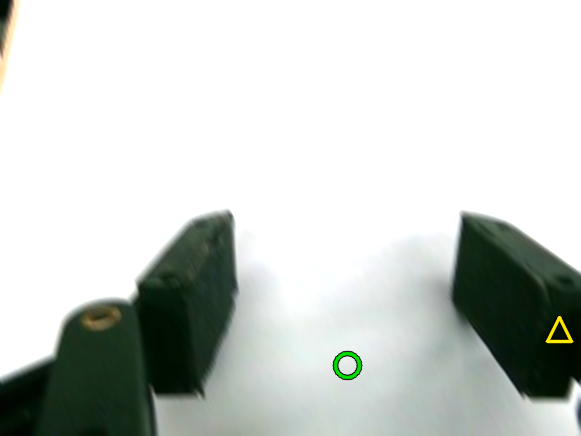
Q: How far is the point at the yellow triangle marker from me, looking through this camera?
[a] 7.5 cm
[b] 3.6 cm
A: [a] 7.5 cm
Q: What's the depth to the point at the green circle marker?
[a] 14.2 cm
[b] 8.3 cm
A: [a] 14.2 cm
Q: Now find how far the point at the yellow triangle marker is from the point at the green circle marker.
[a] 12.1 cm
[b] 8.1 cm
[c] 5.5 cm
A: [b] 8.1 cm
